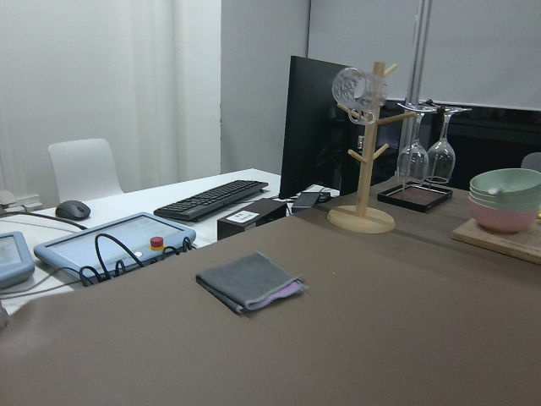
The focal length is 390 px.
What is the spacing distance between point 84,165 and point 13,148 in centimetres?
43.8

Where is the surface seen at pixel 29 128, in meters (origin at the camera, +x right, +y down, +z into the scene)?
(-1.300, -0.415, 2.108)

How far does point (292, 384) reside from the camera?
16.06 inches

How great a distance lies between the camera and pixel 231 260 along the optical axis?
66.7cm

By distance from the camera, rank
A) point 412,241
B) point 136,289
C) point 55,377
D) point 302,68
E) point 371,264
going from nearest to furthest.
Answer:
point 55,377, point 136,289, point 371,264, point 412,241, point 302,68

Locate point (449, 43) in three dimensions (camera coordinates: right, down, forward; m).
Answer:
(0.947, -0.860, 2.085)

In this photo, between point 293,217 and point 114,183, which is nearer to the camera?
point 293,217

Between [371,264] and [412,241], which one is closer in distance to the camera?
[371,264]

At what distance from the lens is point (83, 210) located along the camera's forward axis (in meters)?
1.094

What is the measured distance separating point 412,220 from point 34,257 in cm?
84.4

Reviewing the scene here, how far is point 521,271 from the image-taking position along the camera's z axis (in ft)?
2.221

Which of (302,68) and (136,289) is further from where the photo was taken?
(302,68)

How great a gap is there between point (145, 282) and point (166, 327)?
12.1 cm

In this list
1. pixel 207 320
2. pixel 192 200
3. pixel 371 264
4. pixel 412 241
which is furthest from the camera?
pixel 192 200

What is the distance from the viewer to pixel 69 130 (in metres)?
2.250

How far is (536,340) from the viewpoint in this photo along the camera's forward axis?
0.493m

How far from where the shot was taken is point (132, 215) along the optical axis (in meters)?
1.034

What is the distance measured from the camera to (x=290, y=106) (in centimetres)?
83.7

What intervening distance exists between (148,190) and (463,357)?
1142mm

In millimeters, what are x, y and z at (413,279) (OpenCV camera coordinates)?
(230, 120, 635)

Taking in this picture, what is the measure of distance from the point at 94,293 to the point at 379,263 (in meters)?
0.457

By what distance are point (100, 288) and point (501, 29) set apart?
85.35 inches

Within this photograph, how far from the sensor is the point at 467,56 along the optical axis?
80.51 inches
